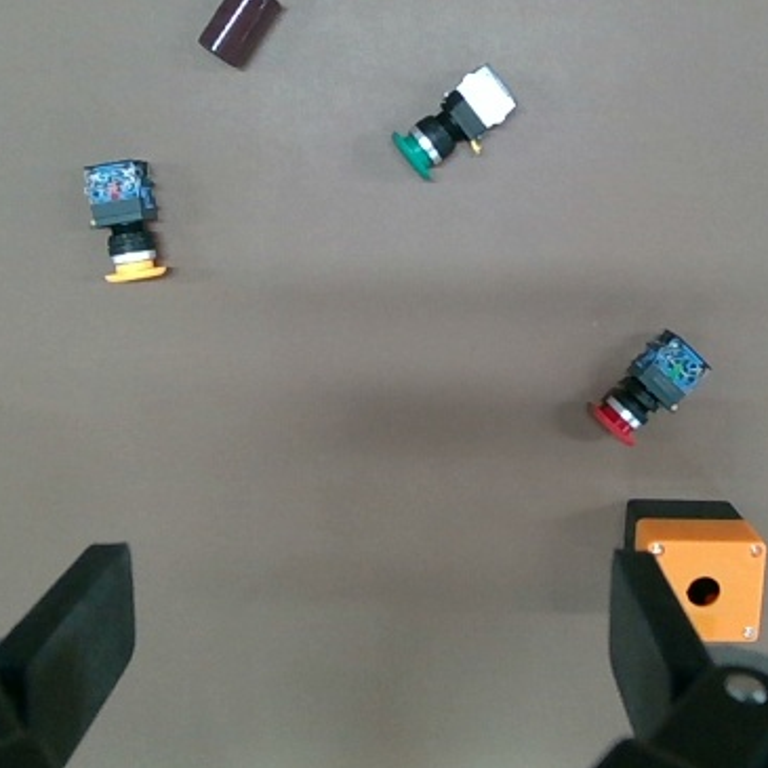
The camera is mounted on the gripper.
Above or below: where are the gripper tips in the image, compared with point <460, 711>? above
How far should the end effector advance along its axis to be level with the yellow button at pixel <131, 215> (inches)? 14.7
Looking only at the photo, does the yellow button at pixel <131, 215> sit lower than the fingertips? no
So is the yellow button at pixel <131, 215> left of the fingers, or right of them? left
